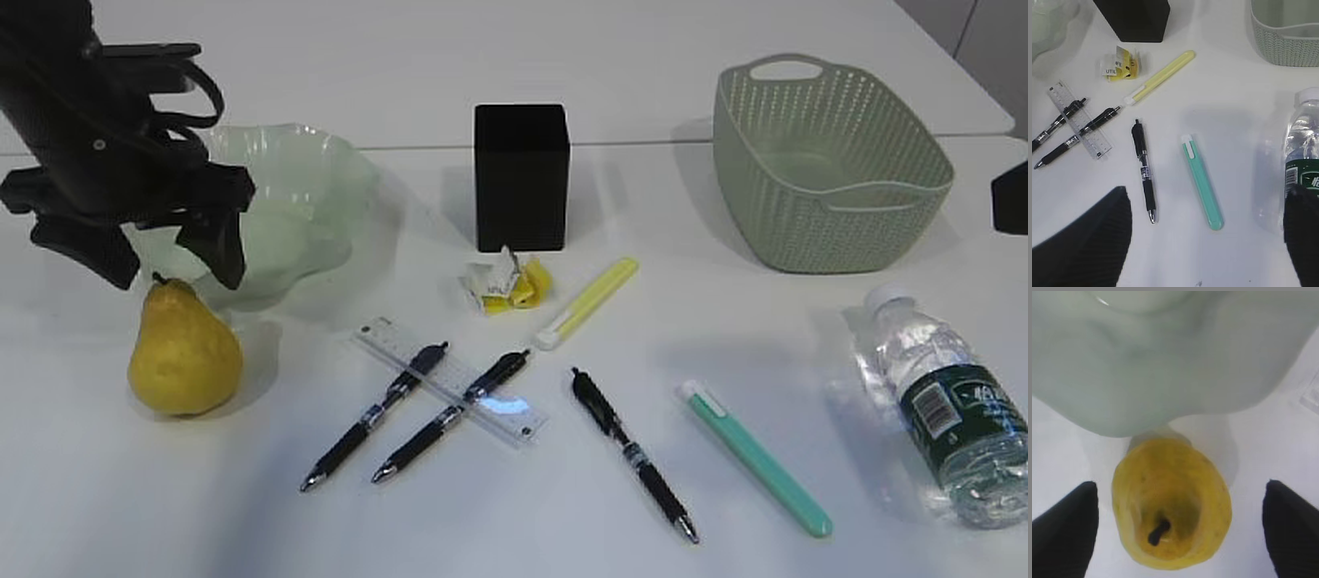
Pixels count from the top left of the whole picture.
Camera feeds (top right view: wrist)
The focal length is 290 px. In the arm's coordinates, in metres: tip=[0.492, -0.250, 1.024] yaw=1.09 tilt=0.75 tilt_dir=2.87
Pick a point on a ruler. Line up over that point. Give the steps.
Ruler: at (1081, 120)
Going straight down, the gripper lands at: (1240, 212)
Offset right in the picture ≈ -0.232 m
Offset up in the picture ≈ 0.140 m
Picture right, in the arm's axes = (cos(yaw), sin(yaw)) = (cos(1.09), sin(1.09)) = (0.462, 0.887)
Picture up, in the arm's axes = (-sin(yaw), cos(yaw)) = (-0.887, 0.462)
Move = offset right × picture right + offset up × picture up = -0.232 × (0.462, 0.887) + 0.140 × (-0.887, 0.462) = (-0.231, -0.141) m
Goal = tip + move = (0.492, -0.250) + (-0.231, -0.141) = (0.261, -0.391) m
Length of the move = √((-0.231)² + (-0.141)²) = 0.271 m
Lined up before moving (within 0.02 m)? 0.271 ≥ 0.02, so no
